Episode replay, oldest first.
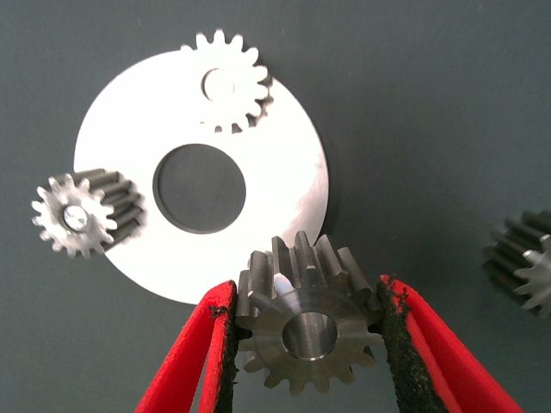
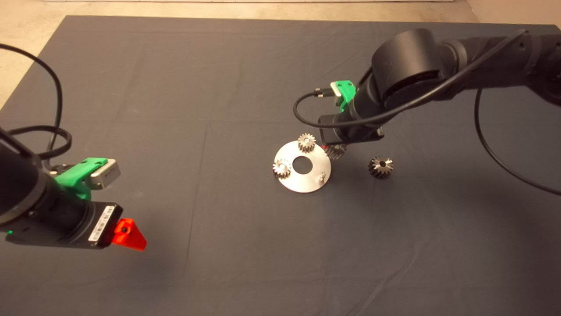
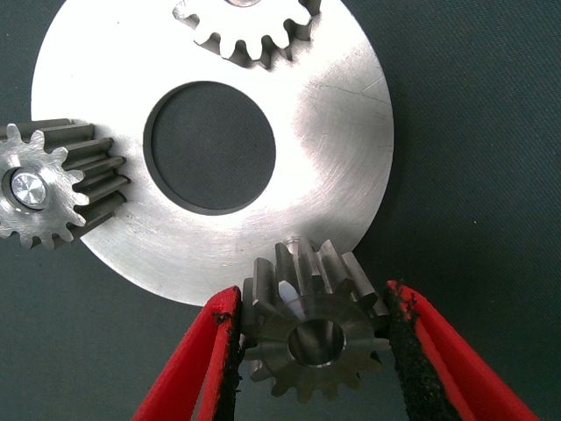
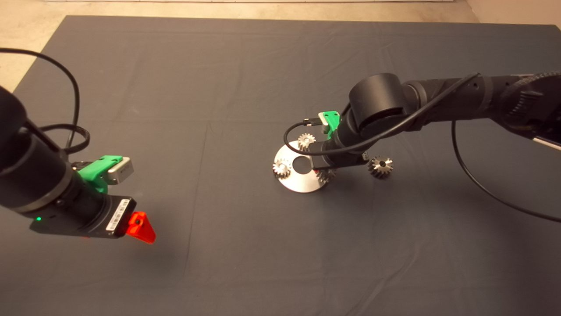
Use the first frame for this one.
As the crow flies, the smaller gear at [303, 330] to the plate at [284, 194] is 10 centimetres.
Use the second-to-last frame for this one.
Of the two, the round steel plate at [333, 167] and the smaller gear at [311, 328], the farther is the round steel plate.
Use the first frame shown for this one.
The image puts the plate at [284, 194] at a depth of 18 centimetres.
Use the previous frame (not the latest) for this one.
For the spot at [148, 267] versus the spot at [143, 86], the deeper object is the spot at [148, 267].
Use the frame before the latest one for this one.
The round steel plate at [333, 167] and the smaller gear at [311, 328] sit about 6 centimetres from each other.
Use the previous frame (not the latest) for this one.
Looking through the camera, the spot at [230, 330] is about 8 centimetres away.
